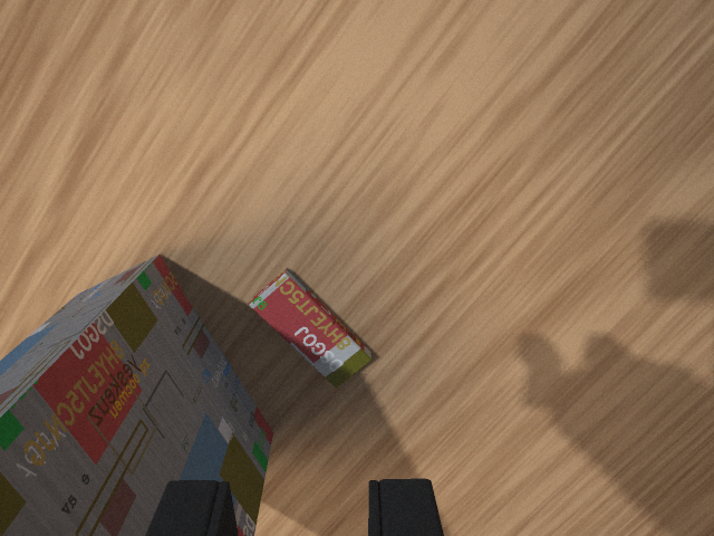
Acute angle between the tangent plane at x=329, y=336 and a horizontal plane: 0°
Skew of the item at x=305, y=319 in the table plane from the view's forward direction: 38°
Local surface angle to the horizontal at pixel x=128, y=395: 90°
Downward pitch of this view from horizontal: 70°
